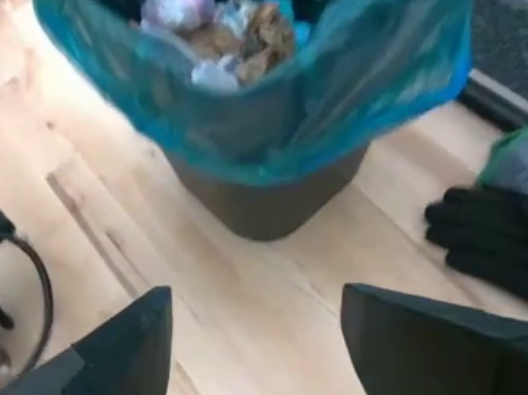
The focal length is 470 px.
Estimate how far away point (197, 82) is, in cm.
21.6
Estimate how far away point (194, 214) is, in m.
0.448
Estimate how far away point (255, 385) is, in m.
0.369
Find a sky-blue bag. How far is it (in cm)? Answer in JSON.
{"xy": [379, 66], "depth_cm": 23.3}
